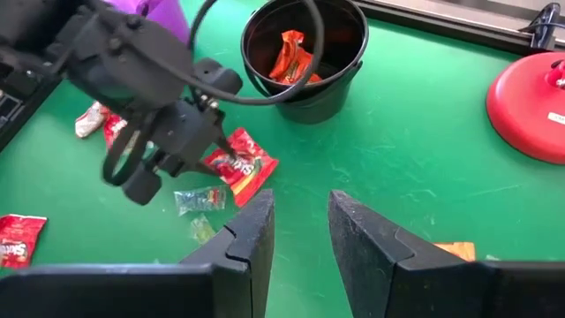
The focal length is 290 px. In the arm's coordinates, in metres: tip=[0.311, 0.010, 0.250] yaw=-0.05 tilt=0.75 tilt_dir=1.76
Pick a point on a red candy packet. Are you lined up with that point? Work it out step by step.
Red candy packet: pixel (245, 171)
Spot straight below the gripper: (335, 246)
Error right in the image ≈ -0.110 m
Error up in the image ≈ 0.095 m
Image right, in the arm's axes = (cos(yaw), sin(yaw)) = (cos(-0.05), sin(-0.05)) = (0.999, -0.050)
Image up, in the arm's axes = (-sin(yaw), cos(yaw)) = (0.050, 0.999)
Move = error right × image right + error up × image up = -0.110 × (0.999, -0.050) + 0.095 × (0.050, 0.999) = (-0.105, 0.100) m
Target = tip + move = (0.311, 0.010) + (-0.105, 0.100) = (0.206, 0.110) m
Distance to move = √((-0.105)² + 0.100²) = 0.145 m
Lined up (within 0.02 m)? 0.145 ≥ 0.02, so no
